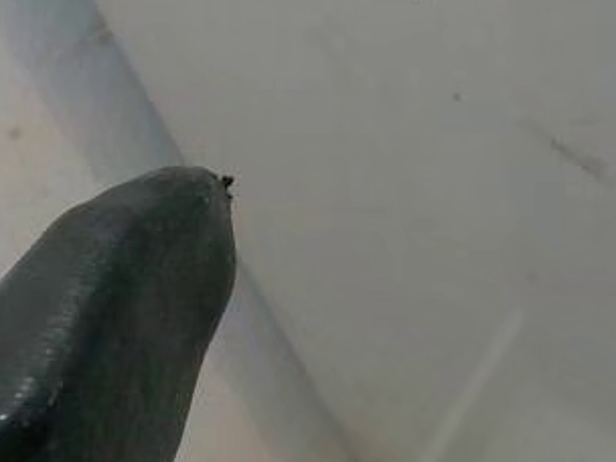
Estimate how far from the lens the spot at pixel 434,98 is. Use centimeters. 30.8 cm
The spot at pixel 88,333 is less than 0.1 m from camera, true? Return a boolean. true
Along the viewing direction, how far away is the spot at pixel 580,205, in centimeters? 28.6 cm
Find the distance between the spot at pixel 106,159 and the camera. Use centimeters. 60.2 cm
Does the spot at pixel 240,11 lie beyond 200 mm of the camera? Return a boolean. true
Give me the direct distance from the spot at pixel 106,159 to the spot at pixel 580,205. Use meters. 0.398 m
